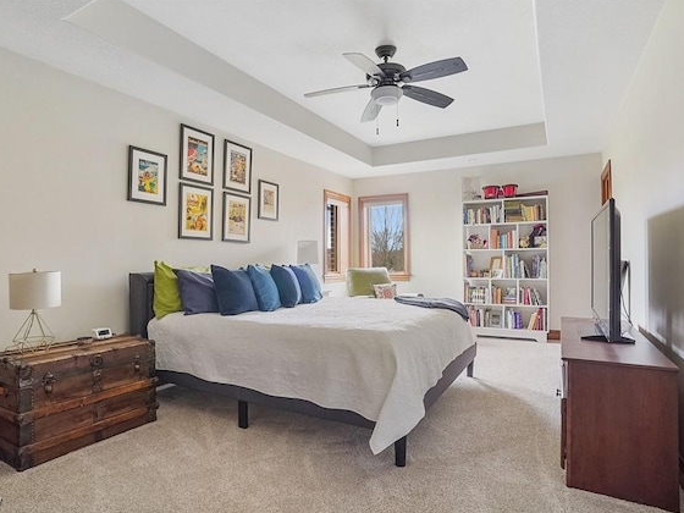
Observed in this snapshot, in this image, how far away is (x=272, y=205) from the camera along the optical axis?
4954 millimetres

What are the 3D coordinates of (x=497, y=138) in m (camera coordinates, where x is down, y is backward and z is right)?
(-1.44, -5.26, 1.89)

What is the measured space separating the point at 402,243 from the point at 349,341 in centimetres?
439

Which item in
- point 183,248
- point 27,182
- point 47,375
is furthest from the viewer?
point 183,248

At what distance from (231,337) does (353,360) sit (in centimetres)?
92

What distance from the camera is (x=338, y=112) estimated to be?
459cm

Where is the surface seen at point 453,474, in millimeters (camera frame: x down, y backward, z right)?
(1093, -2157, 557)

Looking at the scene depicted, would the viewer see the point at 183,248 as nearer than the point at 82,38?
No

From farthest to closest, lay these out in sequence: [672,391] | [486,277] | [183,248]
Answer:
1. [486,277]
2. [183,248]
3. [672,391]

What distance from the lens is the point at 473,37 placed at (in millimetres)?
3056

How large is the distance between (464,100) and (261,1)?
2.40 meters

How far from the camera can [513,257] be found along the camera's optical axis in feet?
18.9

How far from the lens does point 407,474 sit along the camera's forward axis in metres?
2.15

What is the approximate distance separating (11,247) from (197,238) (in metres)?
1.55

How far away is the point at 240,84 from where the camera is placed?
3524 millimetres

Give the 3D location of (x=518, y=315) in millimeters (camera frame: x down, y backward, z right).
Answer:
(780, -5700, 2316)

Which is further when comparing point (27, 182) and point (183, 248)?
point (183, 248)

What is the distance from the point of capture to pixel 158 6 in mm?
2586

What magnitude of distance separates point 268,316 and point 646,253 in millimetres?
2539

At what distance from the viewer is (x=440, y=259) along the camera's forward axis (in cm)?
635

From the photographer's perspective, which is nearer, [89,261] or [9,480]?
[9,480]

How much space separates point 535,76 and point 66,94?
3.69m

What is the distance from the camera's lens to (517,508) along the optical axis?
1869 millimetres
